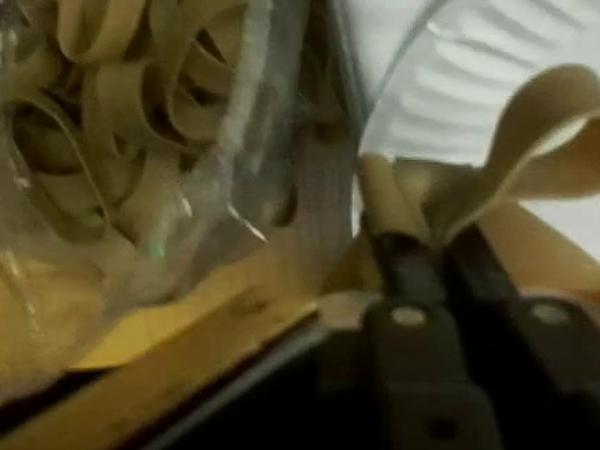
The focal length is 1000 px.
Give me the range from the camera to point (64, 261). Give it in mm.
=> 315
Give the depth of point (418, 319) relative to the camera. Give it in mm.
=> 130
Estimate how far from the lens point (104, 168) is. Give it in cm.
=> 29.8
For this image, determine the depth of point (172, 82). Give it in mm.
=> 276
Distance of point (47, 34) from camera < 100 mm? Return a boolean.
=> false
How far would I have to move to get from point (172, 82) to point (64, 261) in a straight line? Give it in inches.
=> 3.0
